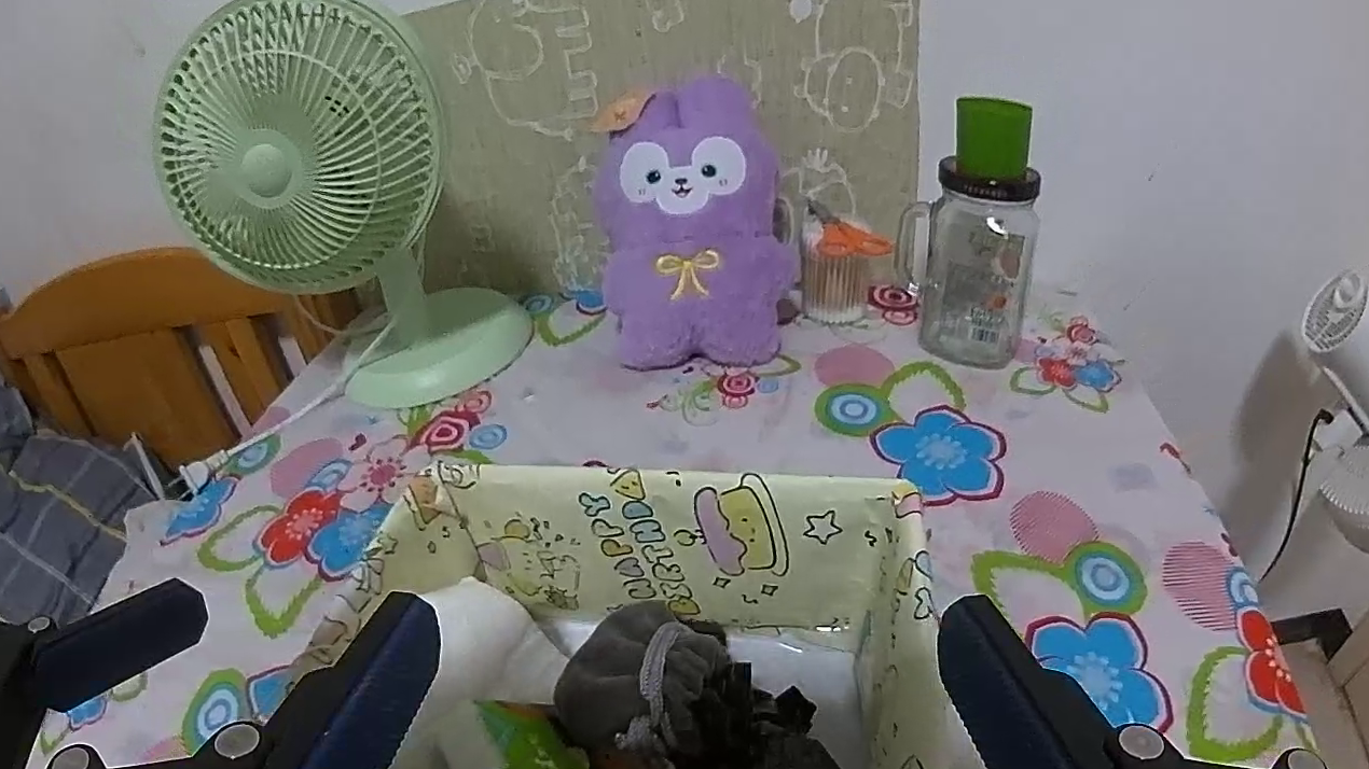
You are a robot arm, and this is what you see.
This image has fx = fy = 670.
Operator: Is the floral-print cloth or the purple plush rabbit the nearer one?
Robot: the floral-print cloth
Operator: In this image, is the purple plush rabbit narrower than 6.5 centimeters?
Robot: no
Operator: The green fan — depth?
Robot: 31.7 centimeters
